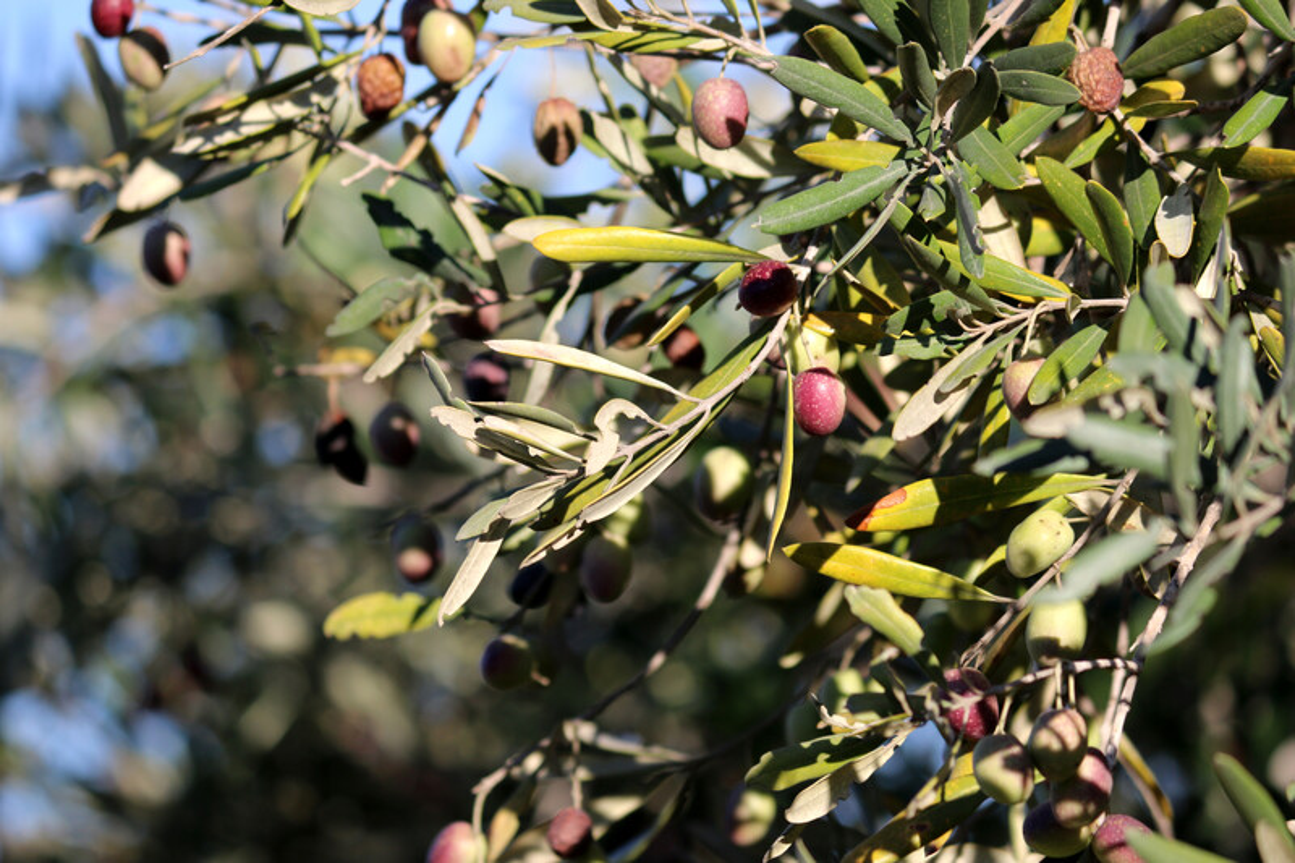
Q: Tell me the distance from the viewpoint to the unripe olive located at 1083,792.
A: Somewhere near 16.2in.
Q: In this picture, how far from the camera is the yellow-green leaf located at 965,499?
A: The yellow-green leaf located at 965,499 sits about 17.2in away.
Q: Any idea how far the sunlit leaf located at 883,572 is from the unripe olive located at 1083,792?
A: The distance is about 2.7in.
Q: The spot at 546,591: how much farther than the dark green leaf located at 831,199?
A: Roughly 6.0in farther from the camera.
